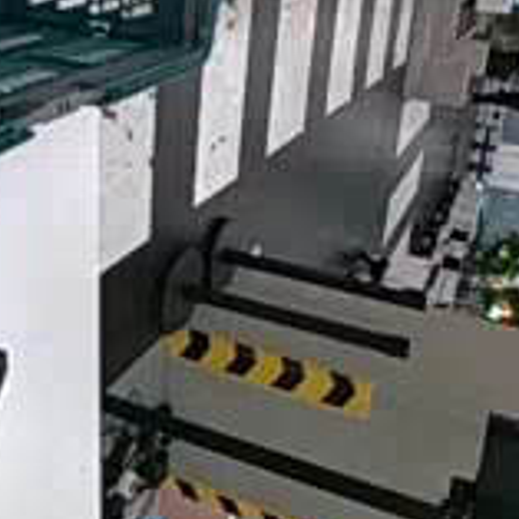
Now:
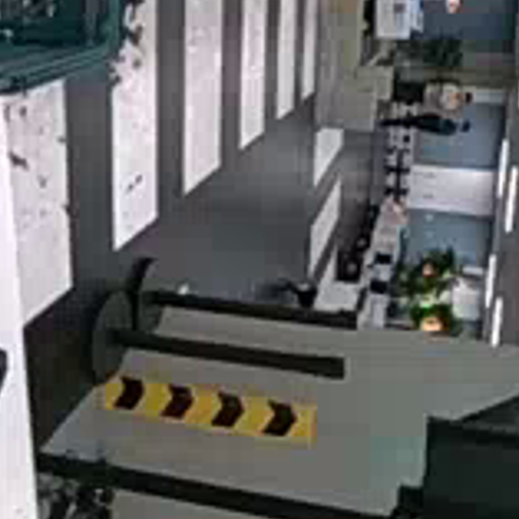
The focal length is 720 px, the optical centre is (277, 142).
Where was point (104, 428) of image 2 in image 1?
[169, 375]
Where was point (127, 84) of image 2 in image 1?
[219, 44]
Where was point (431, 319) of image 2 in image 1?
[502, 303]
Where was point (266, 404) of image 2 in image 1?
[327, 374]
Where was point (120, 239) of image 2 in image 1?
[200, 196]
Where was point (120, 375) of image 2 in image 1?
[188, 327]
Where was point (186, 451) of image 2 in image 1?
[245, 408]
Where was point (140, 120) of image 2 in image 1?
[228, 80]
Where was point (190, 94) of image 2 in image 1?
[280, 57]
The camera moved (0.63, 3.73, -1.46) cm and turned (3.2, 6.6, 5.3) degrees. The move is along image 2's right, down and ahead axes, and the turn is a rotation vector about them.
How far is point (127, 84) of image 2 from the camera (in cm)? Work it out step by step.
Match in image 1: (219, 44)
Lens distortion: small
Corrected for the turn = (219, 44) rotated by (-3.2, -6.6, -5.3) degrees = (128, 93)
Parallax in y = 93 − 84 = 9 px, too small to triangulate
Depth by eye ≈ 266.5 cm
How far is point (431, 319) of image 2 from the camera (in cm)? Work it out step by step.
Match in image 1: (502, 303)
Lens distortion: small
Corrected for the turn = (502, 303) rotated by (-3.2, -6.6, -5.3) degrees = (431, 323)
Parallax in y = 323 − 319 = 4 px, too small to triangulate
Depth by eye ≈ 1086.6 cm
